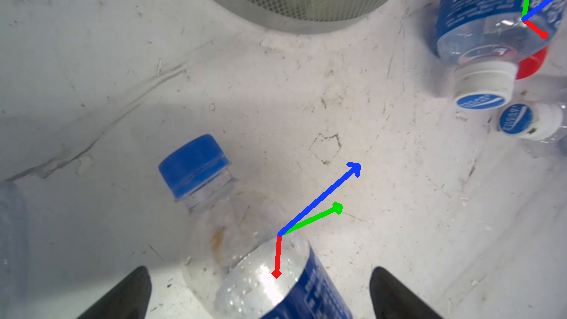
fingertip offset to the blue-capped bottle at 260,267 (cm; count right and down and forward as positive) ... -0.1, -0.9, -0.1
